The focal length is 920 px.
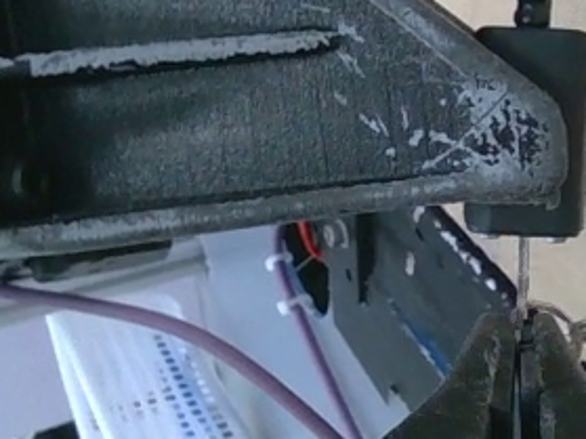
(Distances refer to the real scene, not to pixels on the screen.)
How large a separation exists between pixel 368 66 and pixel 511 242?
0.17m

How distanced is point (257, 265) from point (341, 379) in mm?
151

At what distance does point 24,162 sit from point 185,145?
2.1 centimetres

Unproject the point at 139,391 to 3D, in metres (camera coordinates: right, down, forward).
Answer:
(-0.123, 0.146, 0.823)

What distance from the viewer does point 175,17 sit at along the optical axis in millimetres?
132

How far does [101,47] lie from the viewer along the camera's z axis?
0.14m

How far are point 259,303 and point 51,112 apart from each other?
52.3 centimetres

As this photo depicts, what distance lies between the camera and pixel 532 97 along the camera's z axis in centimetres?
12.1

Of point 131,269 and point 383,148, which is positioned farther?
point 131,269

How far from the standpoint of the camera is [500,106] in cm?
12.2

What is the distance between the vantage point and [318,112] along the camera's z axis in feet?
0.42

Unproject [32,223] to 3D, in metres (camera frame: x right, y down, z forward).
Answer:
(-0.033, 0.001, 0.131)

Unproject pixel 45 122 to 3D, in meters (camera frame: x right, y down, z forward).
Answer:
(-0.033, -0.013, 0.138)

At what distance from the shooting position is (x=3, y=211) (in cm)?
13.4

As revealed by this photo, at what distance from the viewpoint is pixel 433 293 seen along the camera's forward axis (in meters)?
0.35

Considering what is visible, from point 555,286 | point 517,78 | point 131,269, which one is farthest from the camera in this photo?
point 131,269

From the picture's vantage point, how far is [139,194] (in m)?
0.14

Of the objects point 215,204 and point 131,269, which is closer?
point 215,204

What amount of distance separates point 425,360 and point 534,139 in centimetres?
26.0

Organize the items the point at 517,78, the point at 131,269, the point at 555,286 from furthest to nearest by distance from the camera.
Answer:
the point at 131,269 > the point at 555,286 > the point at 517,78

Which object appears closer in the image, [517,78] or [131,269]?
[517,78]

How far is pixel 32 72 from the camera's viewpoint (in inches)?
4.99

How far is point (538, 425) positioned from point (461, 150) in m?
0.04
